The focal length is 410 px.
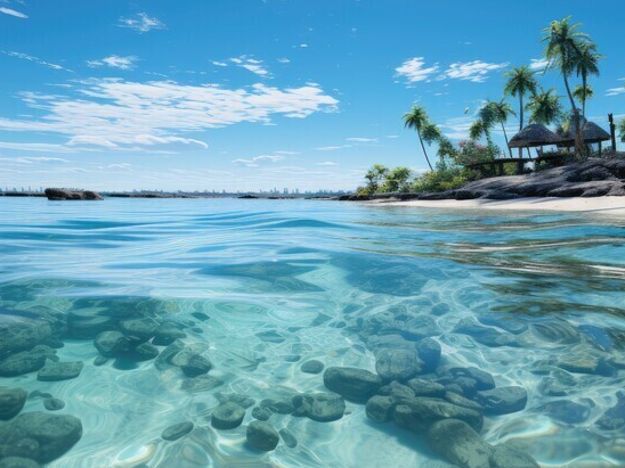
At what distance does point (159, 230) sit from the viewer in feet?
31.7

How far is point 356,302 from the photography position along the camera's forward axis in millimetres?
3288

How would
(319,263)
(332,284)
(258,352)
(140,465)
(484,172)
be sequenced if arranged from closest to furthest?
(140,465) → (258,352) → (332,284) → (319,263) → (484,172)

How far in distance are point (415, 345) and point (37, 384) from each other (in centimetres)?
193

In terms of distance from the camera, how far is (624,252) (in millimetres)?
4138

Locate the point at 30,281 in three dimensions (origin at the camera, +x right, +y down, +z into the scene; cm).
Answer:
(-230, 41, 390)

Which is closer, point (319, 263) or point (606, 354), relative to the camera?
point (606, 354)

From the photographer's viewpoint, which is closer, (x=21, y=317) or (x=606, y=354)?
(x=606, y=354)

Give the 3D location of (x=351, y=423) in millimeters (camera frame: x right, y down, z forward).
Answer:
(193, 831, 1781)

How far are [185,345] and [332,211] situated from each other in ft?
52.7

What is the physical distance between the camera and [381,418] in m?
1.79

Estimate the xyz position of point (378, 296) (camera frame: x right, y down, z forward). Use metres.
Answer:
(0.59, 0.53, 3.38)

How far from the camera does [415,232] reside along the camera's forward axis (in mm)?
7825

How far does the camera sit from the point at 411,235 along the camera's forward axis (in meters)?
7.43

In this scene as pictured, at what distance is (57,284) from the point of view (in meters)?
3.82

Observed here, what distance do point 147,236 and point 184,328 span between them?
614cm

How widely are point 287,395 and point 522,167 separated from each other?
35851 mm

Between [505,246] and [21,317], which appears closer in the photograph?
[21,317]

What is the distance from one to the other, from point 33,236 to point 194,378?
7.44 m

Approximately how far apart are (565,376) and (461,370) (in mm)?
494

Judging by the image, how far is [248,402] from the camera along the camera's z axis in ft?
6.43

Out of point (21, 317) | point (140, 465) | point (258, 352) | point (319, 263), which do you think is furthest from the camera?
point (319, 263)

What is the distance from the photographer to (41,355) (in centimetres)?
249
